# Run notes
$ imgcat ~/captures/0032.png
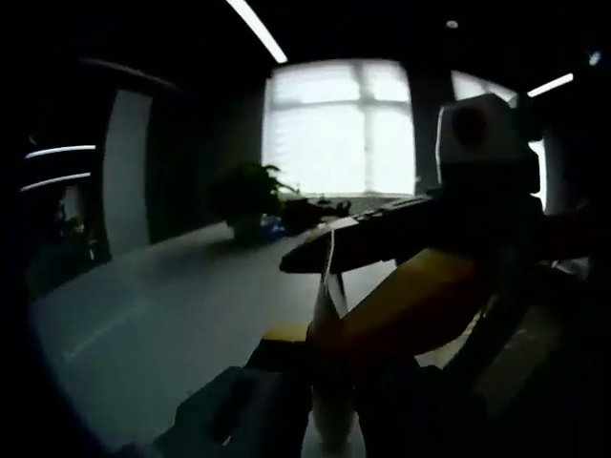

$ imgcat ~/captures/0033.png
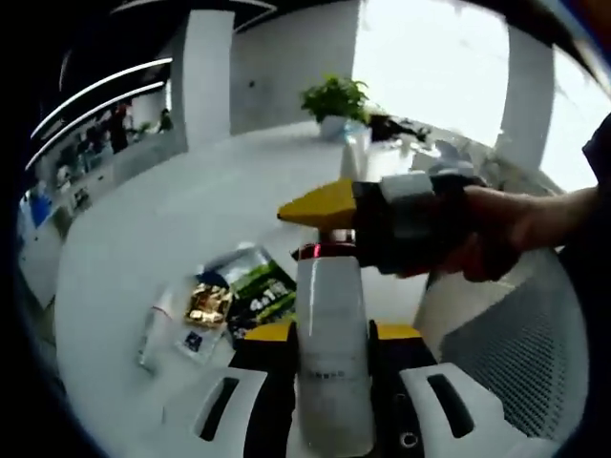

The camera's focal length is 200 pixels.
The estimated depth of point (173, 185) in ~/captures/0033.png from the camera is 1.6 ft.
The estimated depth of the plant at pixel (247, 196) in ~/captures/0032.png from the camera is 2.6 ft.
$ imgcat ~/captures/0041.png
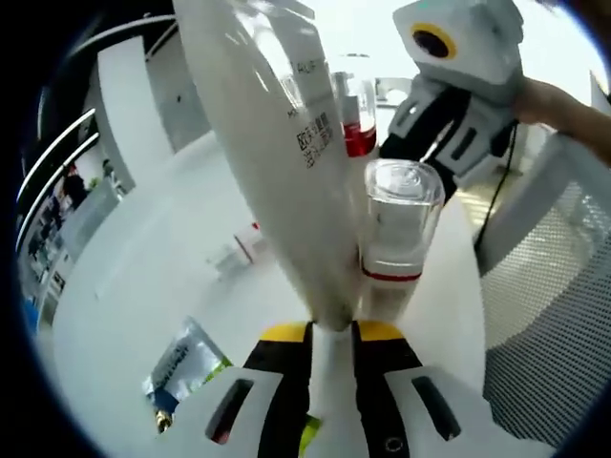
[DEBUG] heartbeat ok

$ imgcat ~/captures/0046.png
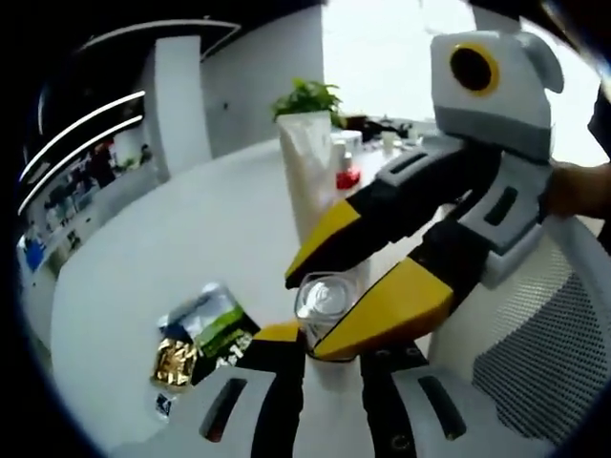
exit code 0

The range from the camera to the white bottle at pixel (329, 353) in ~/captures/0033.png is 0.3 ft.
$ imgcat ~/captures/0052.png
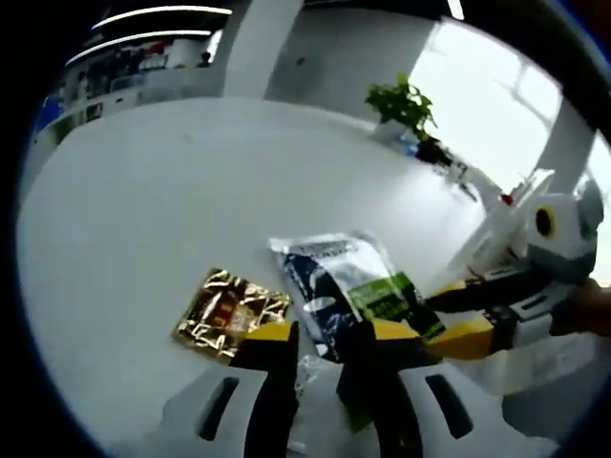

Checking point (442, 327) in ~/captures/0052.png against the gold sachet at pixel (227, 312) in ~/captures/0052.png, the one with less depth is the gold sachet at pixel (227, 312) in ~/captures/0052.png.
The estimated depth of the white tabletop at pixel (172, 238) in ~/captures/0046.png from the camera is 1.1 ft.
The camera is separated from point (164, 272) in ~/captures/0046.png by 0.9 ft.
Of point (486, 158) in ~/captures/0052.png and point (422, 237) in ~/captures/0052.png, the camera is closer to point (422, 237) in ~/captures/0052.png.
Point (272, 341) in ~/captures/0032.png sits 0.3 ft from the camera.
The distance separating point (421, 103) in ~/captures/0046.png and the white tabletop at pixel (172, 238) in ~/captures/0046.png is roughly 7.3 ft.
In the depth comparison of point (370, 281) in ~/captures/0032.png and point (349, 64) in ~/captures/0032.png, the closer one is point (370, 281) in ~/captures/0032.png.
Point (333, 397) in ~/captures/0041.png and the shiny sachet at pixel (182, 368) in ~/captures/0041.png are 0.5 ft apart.
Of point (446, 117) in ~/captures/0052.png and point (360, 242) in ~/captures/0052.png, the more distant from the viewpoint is point (446, 117) in ~/captures/0052.png.
